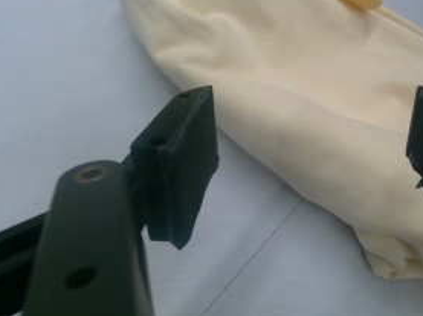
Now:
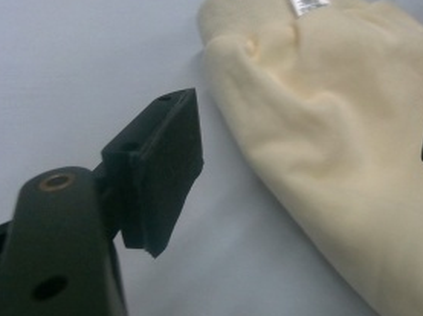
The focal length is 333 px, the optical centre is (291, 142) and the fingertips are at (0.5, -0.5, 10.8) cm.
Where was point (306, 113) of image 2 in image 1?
[201, 26]
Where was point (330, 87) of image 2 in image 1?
[221, 9]
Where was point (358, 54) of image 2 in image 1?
out of view
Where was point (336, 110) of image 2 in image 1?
[227, 25]
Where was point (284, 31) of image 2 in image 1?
out of view
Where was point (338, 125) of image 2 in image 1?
[230, 36]
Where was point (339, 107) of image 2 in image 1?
[230, 23]
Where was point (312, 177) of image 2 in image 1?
[205, 68]
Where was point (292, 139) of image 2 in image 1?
[190, 43]
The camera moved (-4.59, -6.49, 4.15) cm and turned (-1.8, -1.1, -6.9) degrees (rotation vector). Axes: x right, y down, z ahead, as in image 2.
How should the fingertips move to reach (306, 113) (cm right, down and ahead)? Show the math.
Same point in image 1: (201, 26)
Lens distortion: small
With the camera's turn undone = (201, 26) rotated by (1.8, 1.1, 6.9) degrees = (222, 5)
Disparity in y = 5 - 113 = -108 px
Pixels from centre = 5 - 142 = -137 px
Depth = (focal length * move down - pixels from centre * move ahead) / disparity = (333 * (-6.49) - (-137) * 4.15) / (-108) = (-2161.17 - (-568.55)) / (-108) = -1592.62 / (-108) = 14.7 cm
Right of the camera = (x - centre x) * depth / focal length = (306 - 291) * 14.7 / 333 = 0.7 cm
Down from the camera = (y - centre y) * depth / focal length = (113 - 142) * 14.7 / 333 = -1.3 cm
Offset = (right, down, depth) - fingertips = (0.7, -1.3, 14.7) - (0.5, -0.5, 10.8) = (0.2, -0.8, 3.9) cm
Between the fingers? no
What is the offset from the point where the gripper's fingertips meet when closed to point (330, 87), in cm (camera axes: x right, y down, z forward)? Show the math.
Same point in image 1: (221, 9)
Lens distortion: small
With the camera's turn undone = (221, 9) rotated by (1.8, 1.1, 6.9) degrees = (244, -10)
Disparity in y = -10 - 87 = -97 px
Pixels from centre = -10 - 142 = -152 px
Depth = (focal length * move down - pixels from centre * move ahead) / disparity = (333 * (-6.49) - (-152) * 4.15) / (-97) = (-2161.17 - (-630.8)) / (-97) = -1530.37 / (-97) = 15.8 cm
Right of the camera = (x - centre x) * depth / focal length = (330 - 291) * 15.8 / 333 = 1.9 cm
Down from the camera = (y - centre y) * depth / focal length = (87 - 142) * 15.8 / 333 = -2.6 cm
Offset = (right, down, depth) - fingertips = (1.9, -2.6, 15.8) - (0.5, -0.5, 10.8) = (1.4, -2.1, 5.0) cm
Between the fingers? no
